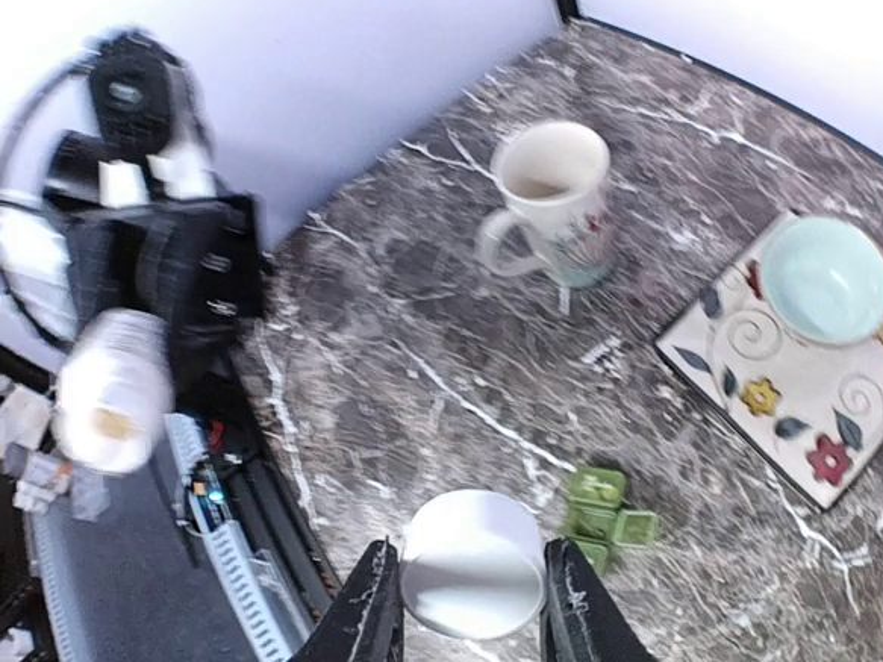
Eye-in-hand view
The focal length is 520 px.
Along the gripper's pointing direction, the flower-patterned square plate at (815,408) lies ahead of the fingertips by 219mm.
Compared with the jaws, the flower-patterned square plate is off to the right.
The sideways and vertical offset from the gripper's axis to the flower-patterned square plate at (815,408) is 279mm right and 144mm down.
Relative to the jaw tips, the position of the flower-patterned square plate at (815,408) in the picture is higher.
